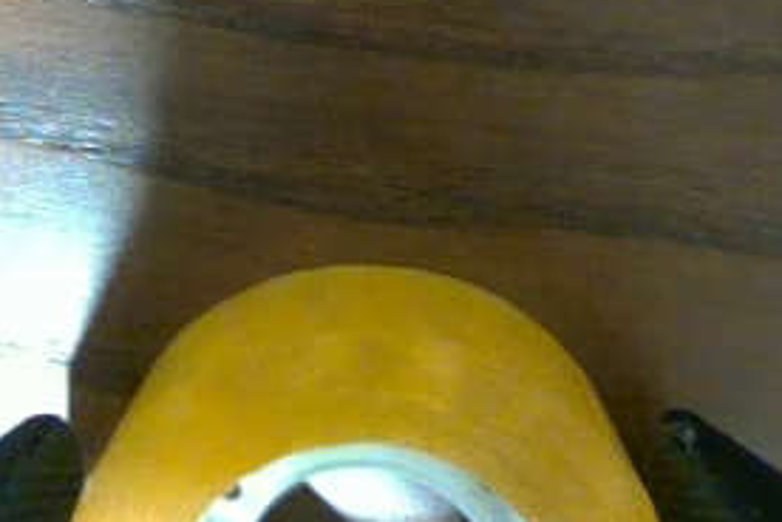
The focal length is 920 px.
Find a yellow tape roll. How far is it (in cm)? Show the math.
Pixel: (355, 364)
Edges: (97, 465), (630, 465)
Apparent size = 630 - 97 = 533 px
Actual size ~ 4.8 cm
Distance from the camera = focal length * actual size / apparent size = 920 * 4.8 / 533 = 8.3 cm
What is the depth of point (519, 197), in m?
0.093
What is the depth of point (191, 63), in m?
0.092
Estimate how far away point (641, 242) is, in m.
0.093
